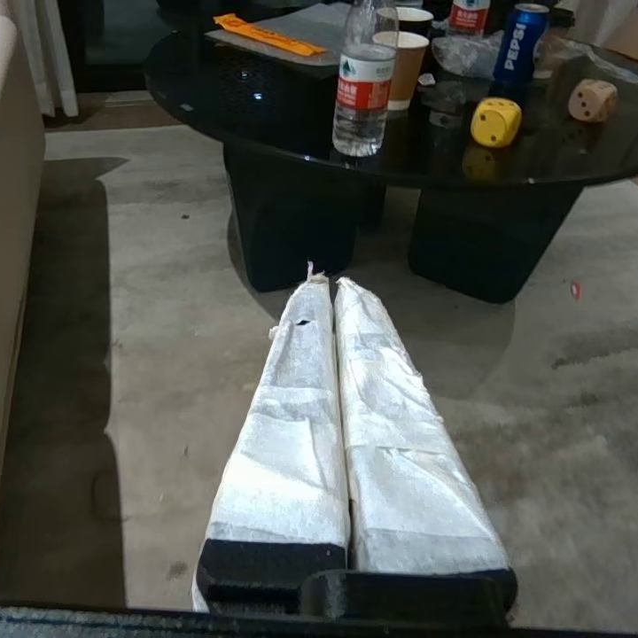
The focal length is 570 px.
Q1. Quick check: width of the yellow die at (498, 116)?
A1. 62 millimeters

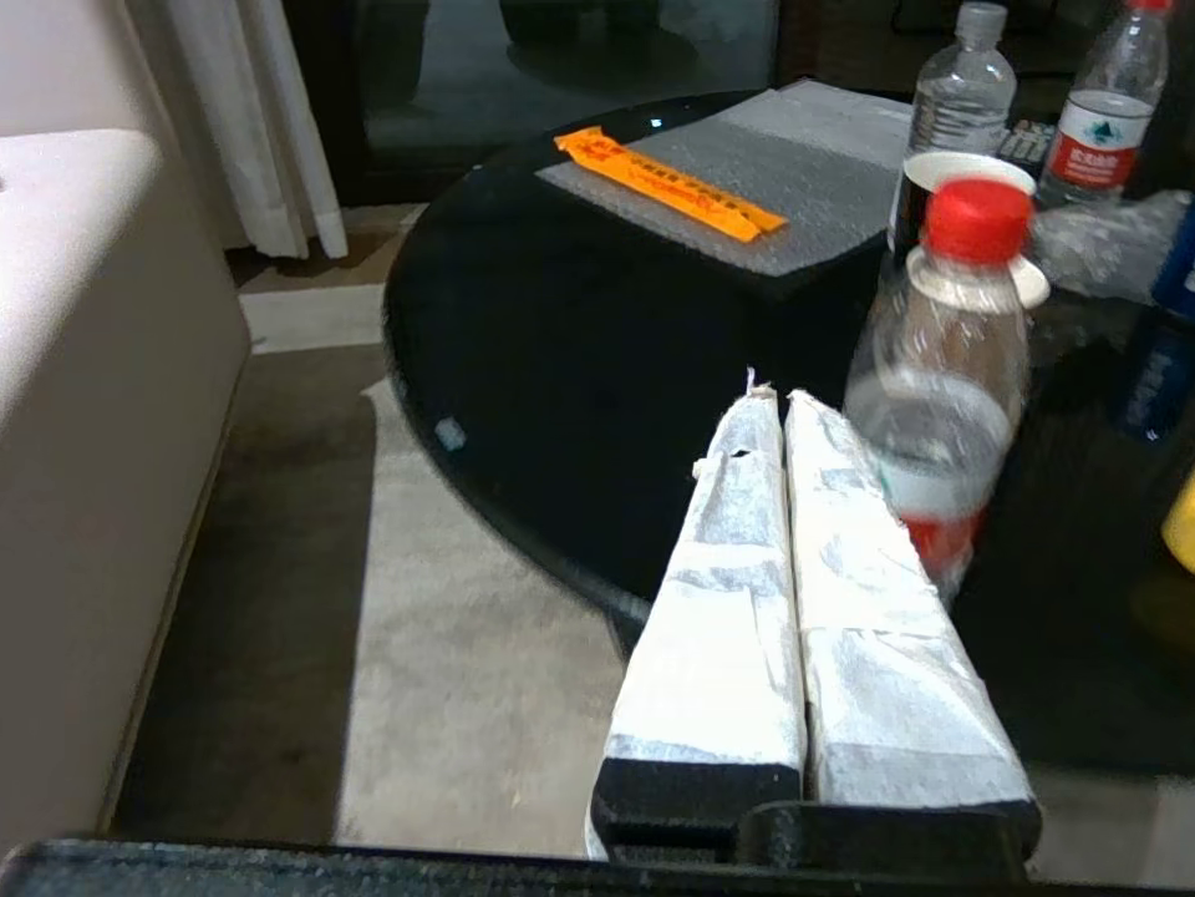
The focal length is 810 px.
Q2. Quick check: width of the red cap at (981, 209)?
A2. 32 millimeters

